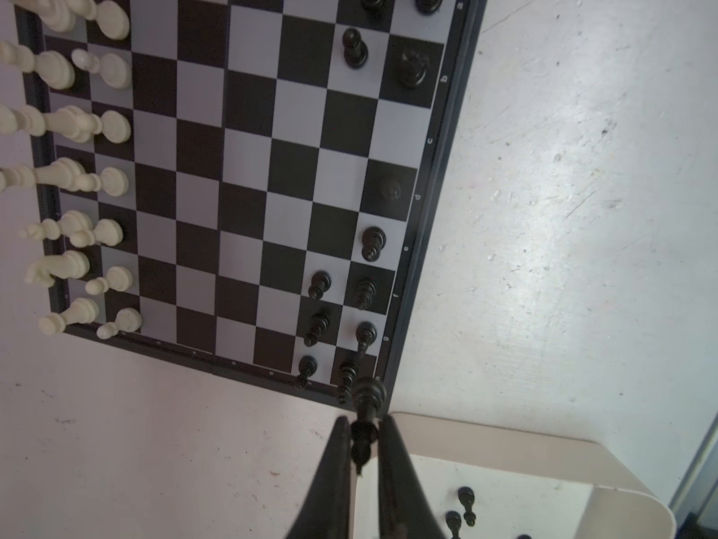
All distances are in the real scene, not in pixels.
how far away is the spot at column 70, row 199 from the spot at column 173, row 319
9.6cm
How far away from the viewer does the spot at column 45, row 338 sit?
25.7cm
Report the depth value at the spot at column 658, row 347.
18.9cm
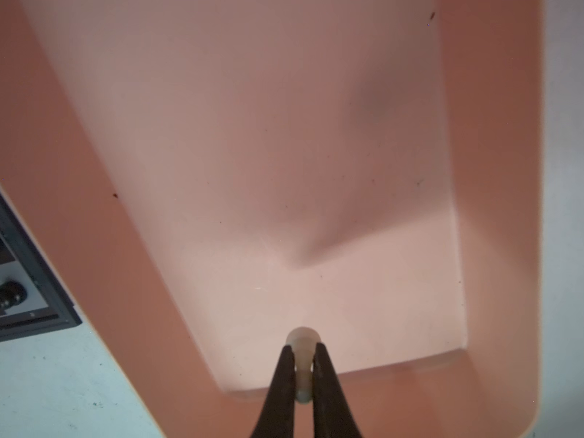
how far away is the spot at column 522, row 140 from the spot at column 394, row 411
14.7cm
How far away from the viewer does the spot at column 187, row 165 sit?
12.6cm
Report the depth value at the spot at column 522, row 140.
7.8cm
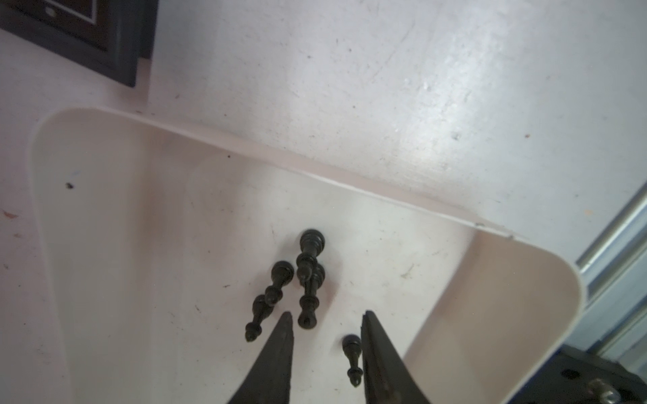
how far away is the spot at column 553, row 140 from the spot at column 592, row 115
1.5cm
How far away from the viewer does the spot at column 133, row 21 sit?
7.3cm
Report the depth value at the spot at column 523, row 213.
10.9cm
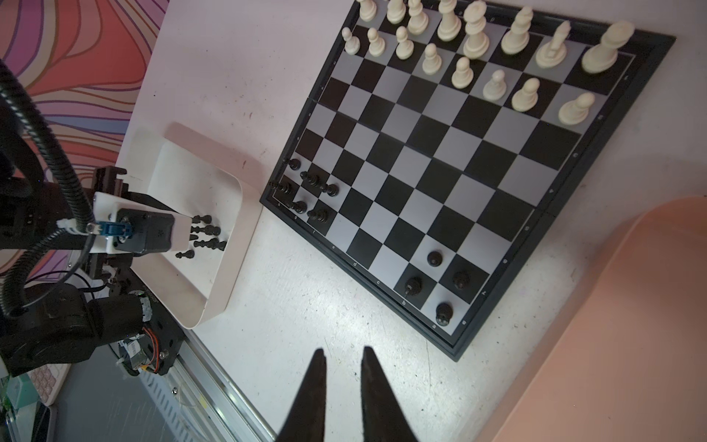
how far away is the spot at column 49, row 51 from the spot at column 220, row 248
45.5cm
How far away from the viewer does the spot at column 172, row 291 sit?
35.3cm
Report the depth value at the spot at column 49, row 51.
41.6cm
